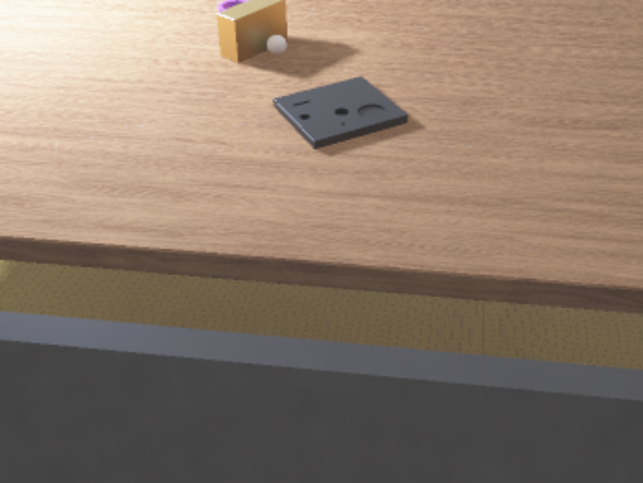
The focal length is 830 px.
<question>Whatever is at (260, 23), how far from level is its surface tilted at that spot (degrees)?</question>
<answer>About 90°.</answer>
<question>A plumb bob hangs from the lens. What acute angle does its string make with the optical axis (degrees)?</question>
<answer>About 52°.</answer>
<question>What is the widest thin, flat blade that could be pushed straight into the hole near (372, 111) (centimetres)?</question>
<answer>About 3.3 cm.</answer>
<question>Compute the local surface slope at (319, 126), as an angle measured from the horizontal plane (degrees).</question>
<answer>About 0°.</answer>
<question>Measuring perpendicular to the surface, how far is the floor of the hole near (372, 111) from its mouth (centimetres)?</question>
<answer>About 0.4 cm.</answer>
